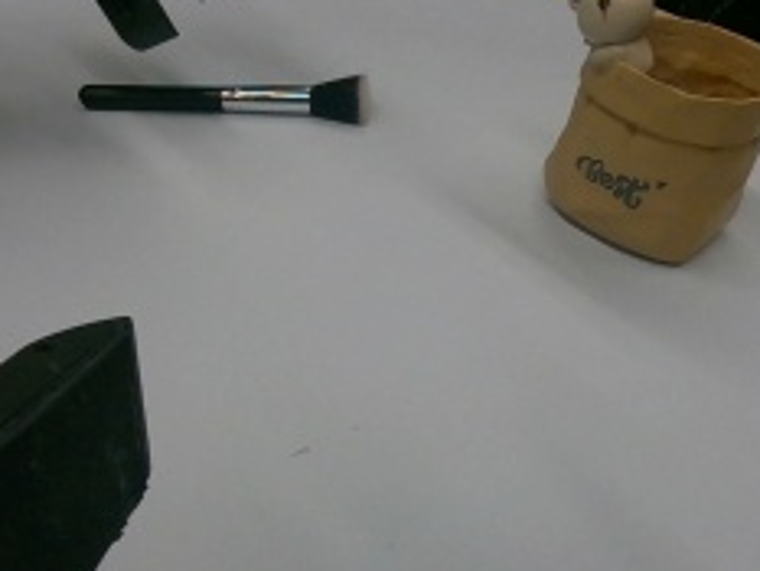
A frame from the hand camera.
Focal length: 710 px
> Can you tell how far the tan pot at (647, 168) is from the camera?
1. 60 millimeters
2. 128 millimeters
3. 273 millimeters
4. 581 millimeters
3.
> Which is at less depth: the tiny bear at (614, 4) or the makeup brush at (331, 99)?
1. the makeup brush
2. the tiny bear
2.
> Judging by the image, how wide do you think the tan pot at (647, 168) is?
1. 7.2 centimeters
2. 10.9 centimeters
1.
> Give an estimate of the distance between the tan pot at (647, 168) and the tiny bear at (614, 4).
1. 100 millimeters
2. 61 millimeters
2.
